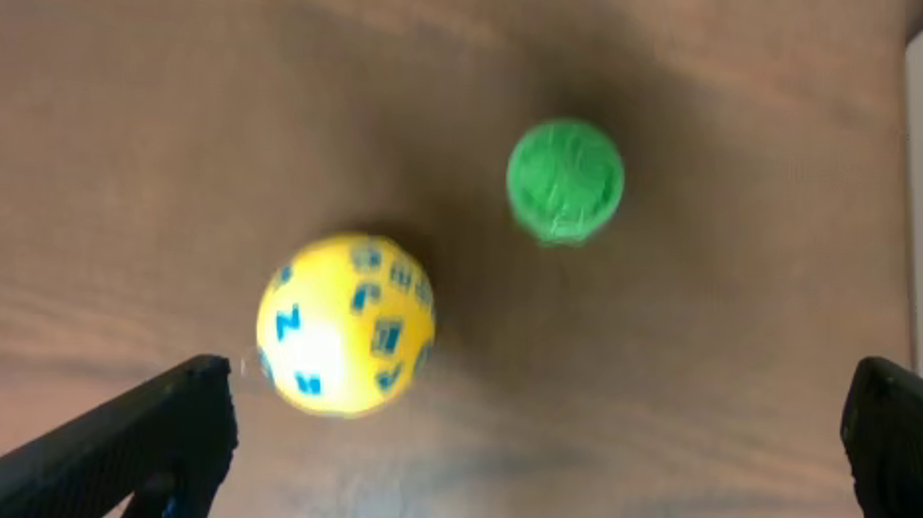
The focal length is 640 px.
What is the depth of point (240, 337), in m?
0.275
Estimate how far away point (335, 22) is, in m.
0.330
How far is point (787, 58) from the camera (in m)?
0.343
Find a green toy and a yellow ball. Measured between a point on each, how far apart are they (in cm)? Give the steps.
Green toy: at (568, 163), depth ≈ 28.3 cm
Yellow ball: at (348, 299), depth ≈ 22.2 cm
Gap in the image plane ≈ 9.2 cm
Depth gap = 28.3 - 22.2 = 6.1 cm
Distance = √(gap in the image plane² + depth gap²) = √(9.2² + 6.1²) = 11.0 cm
